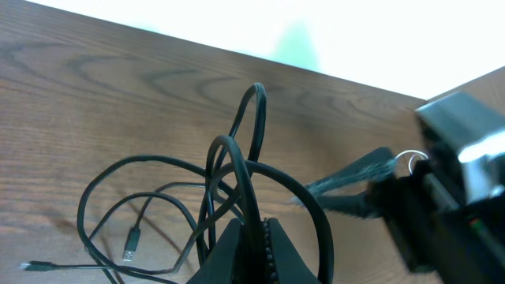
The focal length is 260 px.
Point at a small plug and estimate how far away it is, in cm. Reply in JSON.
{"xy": [134, 235], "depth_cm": 37.5}
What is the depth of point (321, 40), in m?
0.55
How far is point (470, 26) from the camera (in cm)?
54.0
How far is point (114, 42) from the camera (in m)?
0.45
